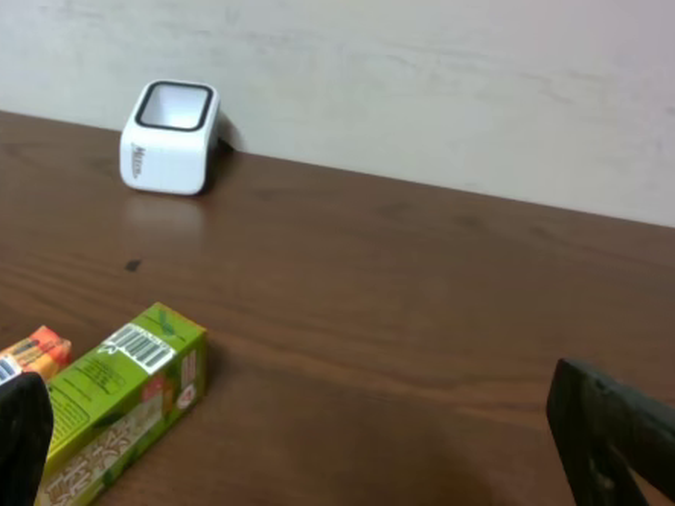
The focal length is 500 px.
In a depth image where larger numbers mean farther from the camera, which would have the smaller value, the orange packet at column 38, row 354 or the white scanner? The orange packet
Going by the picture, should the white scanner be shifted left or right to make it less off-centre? Right
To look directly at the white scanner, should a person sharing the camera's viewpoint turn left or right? Left
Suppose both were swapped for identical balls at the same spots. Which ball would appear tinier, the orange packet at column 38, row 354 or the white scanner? The white scanner
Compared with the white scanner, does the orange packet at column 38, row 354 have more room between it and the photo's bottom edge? No
